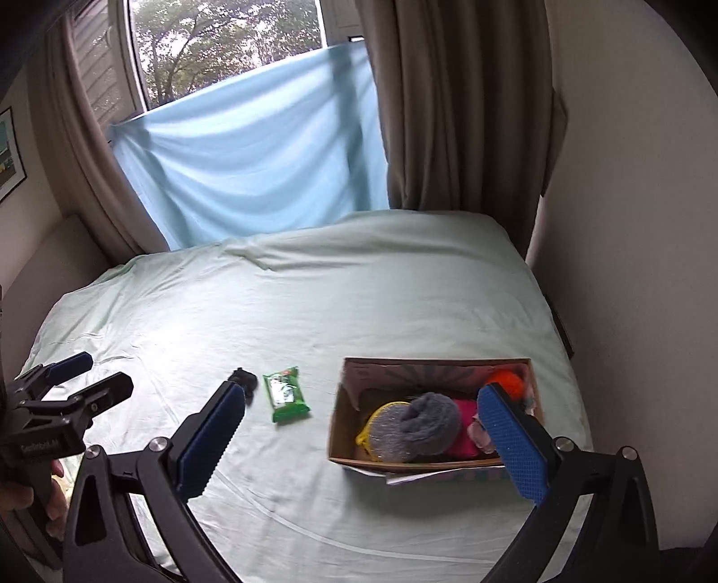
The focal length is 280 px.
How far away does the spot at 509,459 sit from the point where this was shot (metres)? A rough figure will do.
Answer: I'd say 0.08 m.
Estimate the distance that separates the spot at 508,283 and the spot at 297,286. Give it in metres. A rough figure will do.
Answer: That's roughly 0.55 m.
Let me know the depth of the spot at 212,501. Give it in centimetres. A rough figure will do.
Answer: I'd estimate 37 cm.
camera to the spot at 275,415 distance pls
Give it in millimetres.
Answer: 478 mm, roughly.
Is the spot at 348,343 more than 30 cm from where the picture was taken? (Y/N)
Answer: Y
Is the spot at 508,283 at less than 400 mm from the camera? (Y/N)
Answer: N
